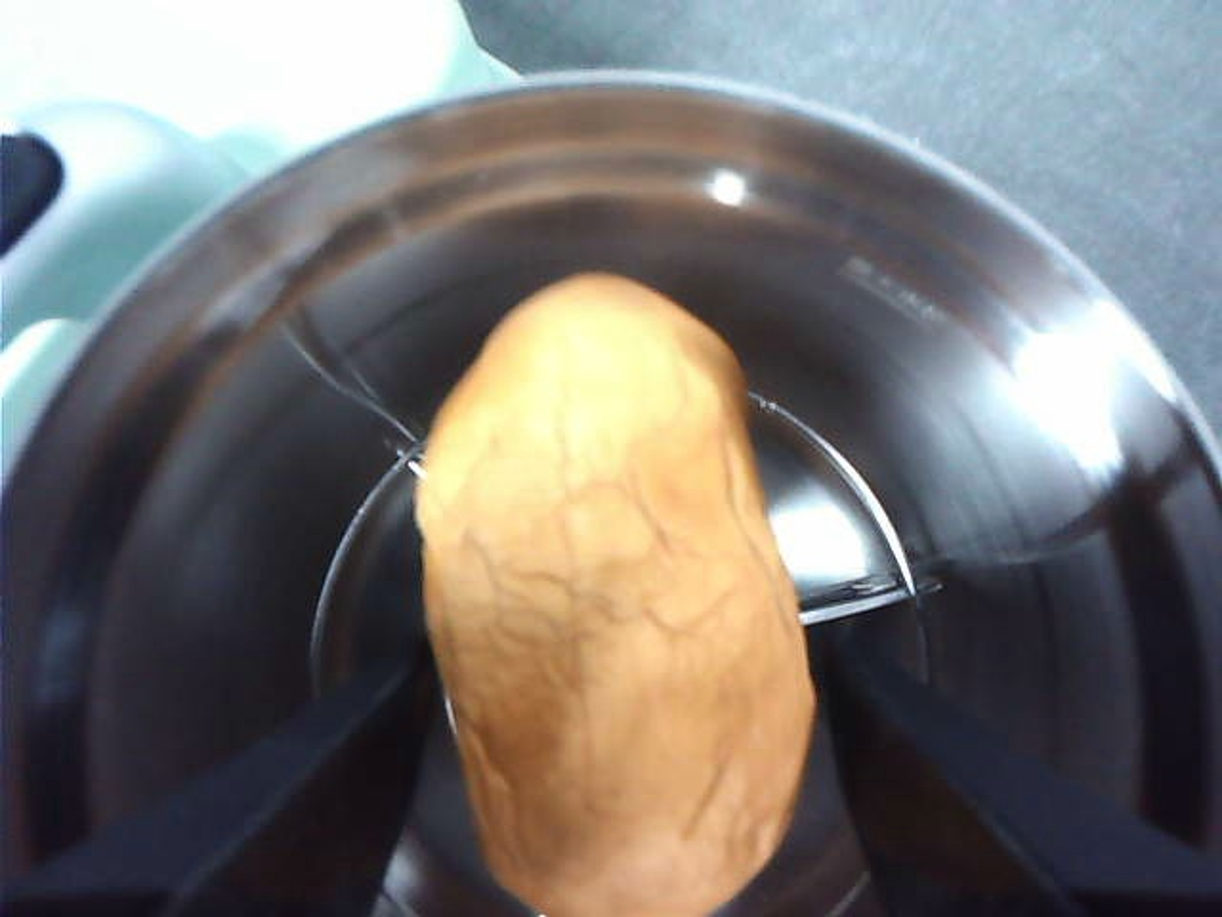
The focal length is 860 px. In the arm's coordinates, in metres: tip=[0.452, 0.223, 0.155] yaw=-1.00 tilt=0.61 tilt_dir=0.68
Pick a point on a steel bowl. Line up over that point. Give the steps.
Steel bowl: pixel (993, 480)
Where the gripper would land: (633, 662)
Error right in the image: about 0.052 m
Error up in the image: about 0.026 m
Image right, in the arm's axes = (cos(yaw), sin(yaw)) = (cos(-1.00), sin(-1.00)) = (0.540, -0.841)
Image up, in the arm's axes = (-sin(yaw), cos(yaw)) = (0.841, 0.540)
Move = error right * image right + error up * image up = 0.052 * (0.540, -0.841) + 0.026 * (0.841, 0.540) = (0.050, -0.030) m
New position = tip + move = (0.452, 0.223) + (0.050, -0.030) = (0.502, 0.193) m
Distance to move = sqrt(0.050^2 + (-0.030)^2) = 0.058 m
Lined up to begin with (within 0.02 m)? 0.058 >= 0.02, so no
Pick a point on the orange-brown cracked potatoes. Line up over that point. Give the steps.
Orange-brown cracked potatoes: pixel (602, 554)
Where the gripper would land: (633, 662)
Error right in the image: about -0.002 m
Error up in the image: about 0.012 m
Image right, in the arm's axes = (cos(yaw), sin(yaw)) = (cos(-1.00), sin(-1.00)) = (0.540, -0.841)
Image up, in the arm's axes = (-sin(yaw), cos(yaw)) = (0.841, 0.540)
Move = error right * image right + error up * image up = -0.002 * (0.540, -0.841) + 0.012 * (0.841, 0.540) = (0.009, 0.008) m
New position = tip + move = (0.452, 0.223) + (0.009, 0.008) = (0.461, 0.231) m
Distance to move = sqrt(0.009^2 + 0.008^2) = 0.012 m
Lined up to begin with (within 0.02 m)? 0.012 < 0.02, so yes
